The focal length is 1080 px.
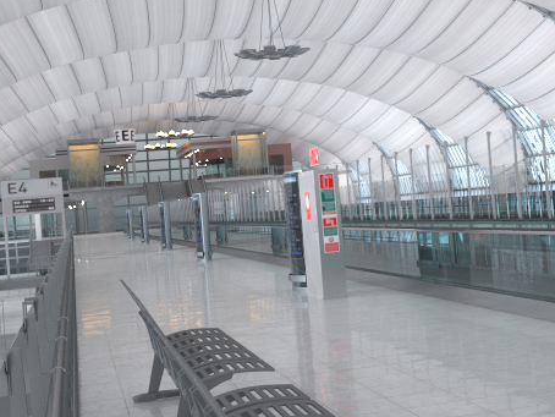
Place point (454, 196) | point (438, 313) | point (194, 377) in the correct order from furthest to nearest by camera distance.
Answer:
point (454, 196)
point (438, 313)
point (194, 377)

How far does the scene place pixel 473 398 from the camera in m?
7.03

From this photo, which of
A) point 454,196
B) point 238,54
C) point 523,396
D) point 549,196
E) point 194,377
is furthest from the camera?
point 238,54

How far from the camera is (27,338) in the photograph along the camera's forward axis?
354cm

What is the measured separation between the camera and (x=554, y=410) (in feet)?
21.0

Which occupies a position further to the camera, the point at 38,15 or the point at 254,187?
the point at 38,15

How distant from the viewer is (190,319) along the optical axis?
46.0 ft

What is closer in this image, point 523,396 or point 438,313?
point 523,396

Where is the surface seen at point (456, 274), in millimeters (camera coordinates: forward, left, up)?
(13399, -2232, -825)

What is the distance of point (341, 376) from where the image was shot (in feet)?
27.7

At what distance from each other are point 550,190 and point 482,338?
4747 mm

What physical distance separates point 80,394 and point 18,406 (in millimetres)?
6347

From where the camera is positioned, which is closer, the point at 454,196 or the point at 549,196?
the point at 549,196

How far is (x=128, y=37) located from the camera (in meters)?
62.9

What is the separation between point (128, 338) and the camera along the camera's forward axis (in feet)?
41.1

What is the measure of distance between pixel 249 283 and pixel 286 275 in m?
1.34

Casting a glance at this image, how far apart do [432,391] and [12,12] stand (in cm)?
4097

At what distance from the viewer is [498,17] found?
206 feet

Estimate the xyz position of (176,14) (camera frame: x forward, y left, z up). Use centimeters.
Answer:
(6125, 561, 1091)

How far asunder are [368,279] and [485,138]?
117 inches

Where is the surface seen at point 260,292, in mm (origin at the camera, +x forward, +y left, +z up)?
(17369, 249, -1336)

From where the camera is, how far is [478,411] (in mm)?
6588

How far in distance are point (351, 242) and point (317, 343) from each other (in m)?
8.05
